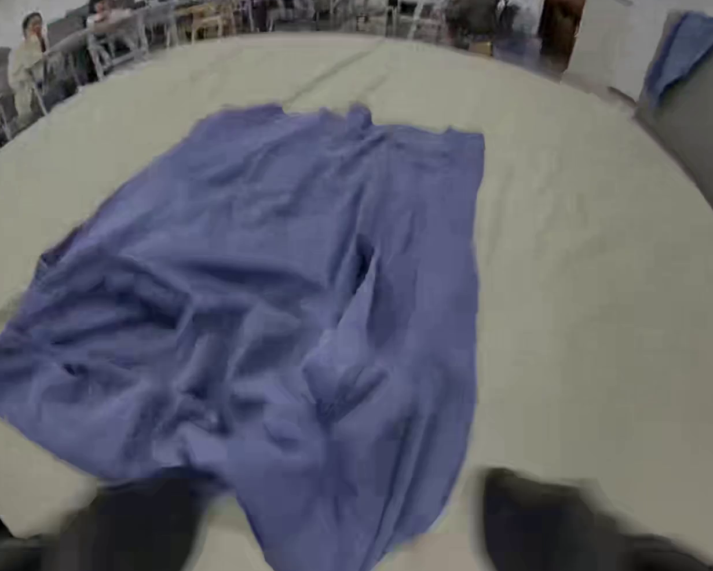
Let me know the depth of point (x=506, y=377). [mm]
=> 189mm
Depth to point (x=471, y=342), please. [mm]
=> 204mm
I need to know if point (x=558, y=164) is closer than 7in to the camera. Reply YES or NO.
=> NO
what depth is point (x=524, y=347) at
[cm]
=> 20.4cm
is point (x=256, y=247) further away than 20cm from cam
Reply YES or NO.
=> YES
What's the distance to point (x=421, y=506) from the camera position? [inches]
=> 5.6in
